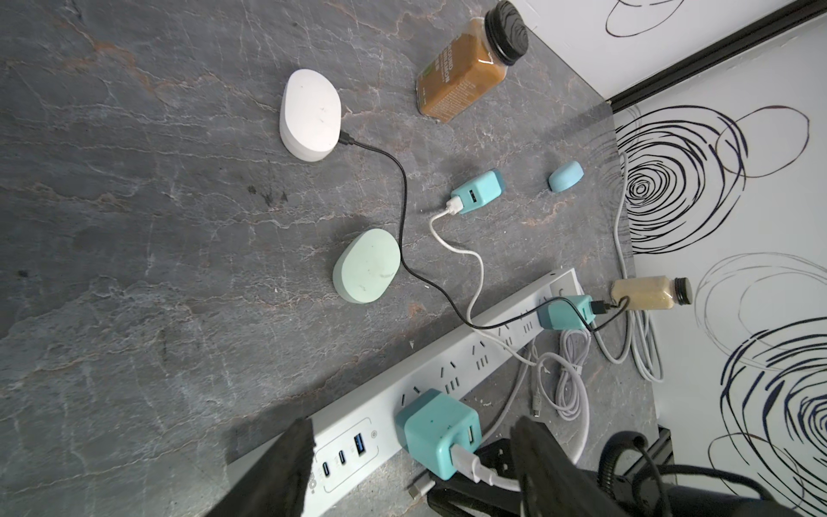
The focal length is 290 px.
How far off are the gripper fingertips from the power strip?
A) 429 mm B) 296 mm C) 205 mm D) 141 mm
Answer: D
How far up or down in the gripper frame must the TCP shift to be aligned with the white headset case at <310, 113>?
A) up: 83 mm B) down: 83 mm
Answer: A
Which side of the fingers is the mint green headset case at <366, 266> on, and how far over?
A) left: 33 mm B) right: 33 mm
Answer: A
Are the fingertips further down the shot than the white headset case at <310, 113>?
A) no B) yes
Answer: B
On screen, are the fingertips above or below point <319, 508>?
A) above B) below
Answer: A
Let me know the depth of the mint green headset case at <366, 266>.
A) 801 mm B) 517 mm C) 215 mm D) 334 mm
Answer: C
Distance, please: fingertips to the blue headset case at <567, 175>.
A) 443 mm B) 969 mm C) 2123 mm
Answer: A
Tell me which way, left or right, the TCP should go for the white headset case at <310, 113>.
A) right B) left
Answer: B
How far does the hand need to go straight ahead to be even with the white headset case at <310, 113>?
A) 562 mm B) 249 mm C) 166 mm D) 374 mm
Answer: C
